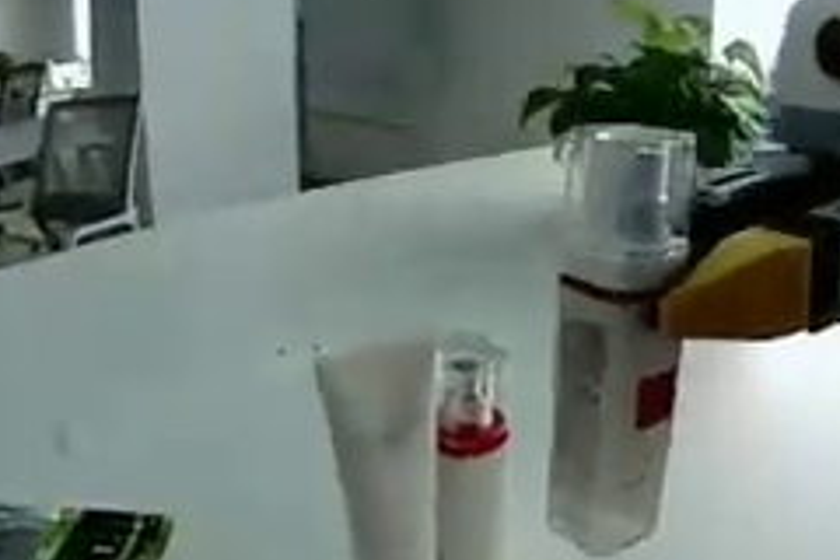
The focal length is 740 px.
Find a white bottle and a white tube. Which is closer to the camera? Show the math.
White bottle: at (631, 176), depth ~ 17.8 cm
White tube: at (376, 390), depth ~ 32.5 cm
Compare the depths: 17.8 < 32.5
Closer: white bottle
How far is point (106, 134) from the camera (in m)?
2.006
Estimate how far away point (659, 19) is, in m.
1.088
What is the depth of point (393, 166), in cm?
365.3
